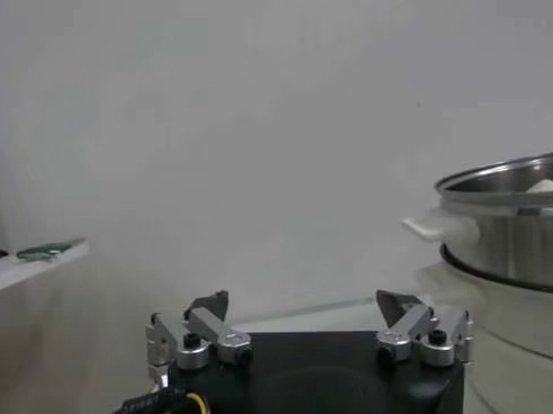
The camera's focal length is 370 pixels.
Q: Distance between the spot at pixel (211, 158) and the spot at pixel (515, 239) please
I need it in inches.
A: approximately 19.8 inches
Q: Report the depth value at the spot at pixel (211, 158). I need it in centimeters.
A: approximately 66.2 centimeters
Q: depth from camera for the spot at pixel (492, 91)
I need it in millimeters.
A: approximately 605 millimeters
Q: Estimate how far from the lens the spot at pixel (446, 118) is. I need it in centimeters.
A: approximately 61.8 centimeters
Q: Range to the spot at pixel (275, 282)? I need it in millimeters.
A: approximately 685 millimeters
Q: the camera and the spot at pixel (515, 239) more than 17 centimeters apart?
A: yes
